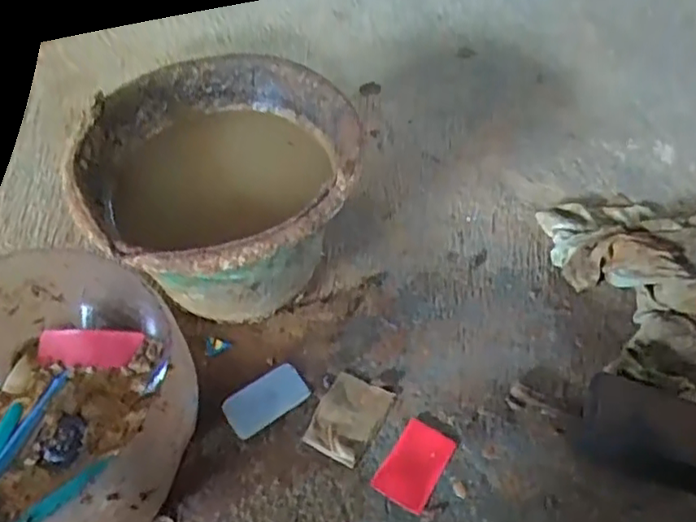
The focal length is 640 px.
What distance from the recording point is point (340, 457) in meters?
0.56

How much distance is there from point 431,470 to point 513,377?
0.12 m

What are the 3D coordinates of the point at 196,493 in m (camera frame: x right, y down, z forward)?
(-0.127, 0.195, 0.538)

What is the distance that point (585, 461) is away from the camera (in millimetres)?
534

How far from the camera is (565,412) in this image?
0.57 metres

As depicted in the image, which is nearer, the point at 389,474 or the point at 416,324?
the point at 389,474

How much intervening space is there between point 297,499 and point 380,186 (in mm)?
391

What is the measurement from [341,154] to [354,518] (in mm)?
319

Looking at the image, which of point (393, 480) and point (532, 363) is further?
point (532, 363)

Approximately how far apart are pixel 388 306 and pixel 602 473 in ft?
0.81

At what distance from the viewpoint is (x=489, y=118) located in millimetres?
835

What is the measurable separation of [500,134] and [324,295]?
37.0 cm

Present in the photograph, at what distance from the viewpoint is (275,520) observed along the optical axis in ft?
1.72

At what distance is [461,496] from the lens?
53.6cm

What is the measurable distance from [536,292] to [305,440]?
28.4 cm

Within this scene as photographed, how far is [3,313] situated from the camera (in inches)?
22.95

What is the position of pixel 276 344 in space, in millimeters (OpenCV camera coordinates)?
(-70, 82, 632)

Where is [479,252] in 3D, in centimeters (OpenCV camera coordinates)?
(14.2, -0.9, 69.3)

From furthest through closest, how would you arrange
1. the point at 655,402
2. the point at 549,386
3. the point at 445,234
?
the point at 445,234 > the point at 549,386 > the point at 655,402

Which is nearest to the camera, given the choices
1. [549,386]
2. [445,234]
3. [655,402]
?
[655,402]

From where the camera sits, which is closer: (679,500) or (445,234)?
(679,500)

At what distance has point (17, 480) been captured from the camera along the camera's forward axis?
529 mm

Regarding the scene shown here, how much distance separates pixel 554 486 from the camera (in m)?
0.54
